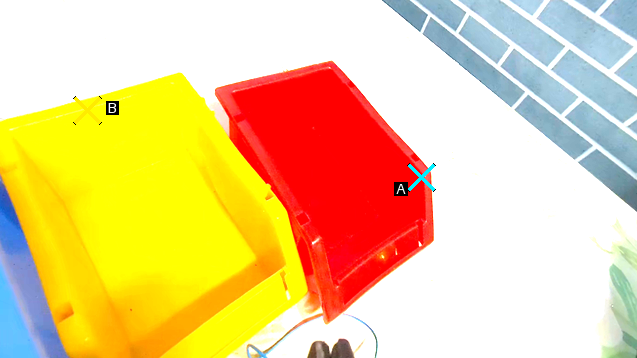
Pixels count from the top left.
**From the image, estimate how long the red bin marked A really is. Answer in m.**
0.179

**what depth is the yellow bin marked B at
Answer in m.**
0.205

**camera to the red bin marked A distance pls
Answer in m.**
0.249

